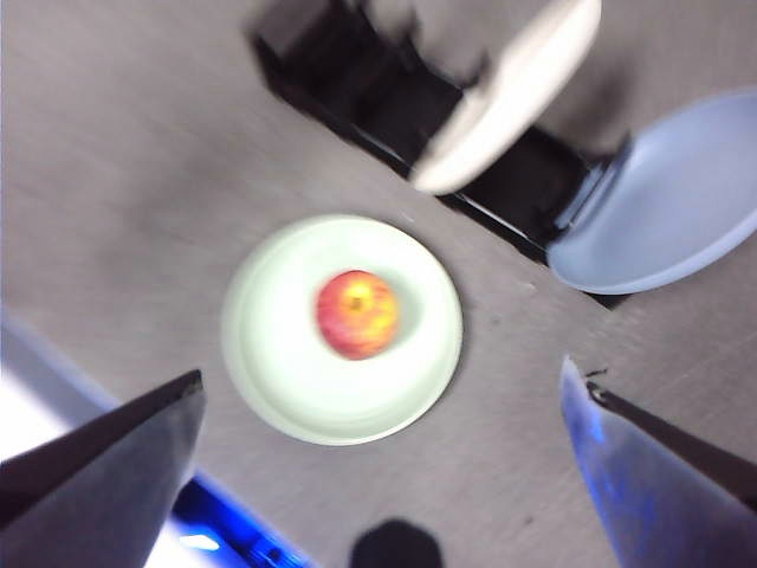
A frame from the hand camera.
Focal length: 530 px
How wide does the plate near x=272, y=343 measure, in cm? 21.6 cm
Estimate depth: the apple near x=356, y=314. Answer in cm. 41.2 cm
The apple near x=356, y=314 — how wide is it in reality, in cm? 6.5 cm
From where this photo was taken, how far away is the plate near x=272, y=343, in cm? 46.9 cm
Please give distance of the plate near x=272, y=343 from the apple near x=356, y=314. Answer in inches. 3.9 in
